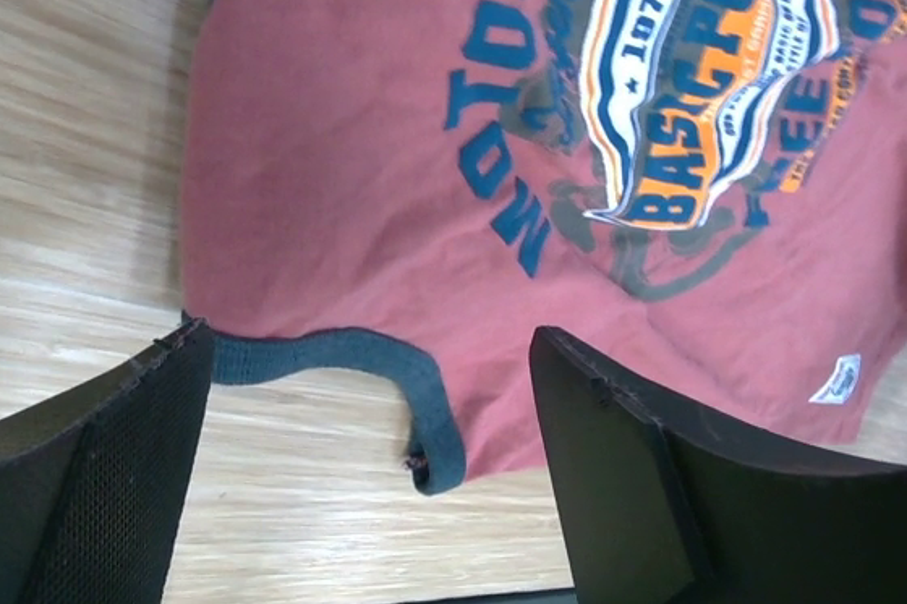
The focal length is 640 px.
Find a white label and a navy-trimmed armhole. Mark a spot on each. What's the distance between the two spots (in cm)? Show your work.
White label: at (839, 387), depth ≈ 46.7 cm
Navy-trimmed armhole: at (246, 360), depth ≈ 17.9 cm
Gap across the image ≈ 38.1 cm
Depth gap = 46.7 − 17.9 = 28.8 cm
Straight-line distance = √(gap across the image² + depth gap²) = √(38.1² + 28.8²) = 47.8 cm
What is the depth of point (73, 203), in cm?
17.1
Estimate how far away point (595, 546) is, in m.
0.10
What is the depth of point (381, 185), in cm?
18.6
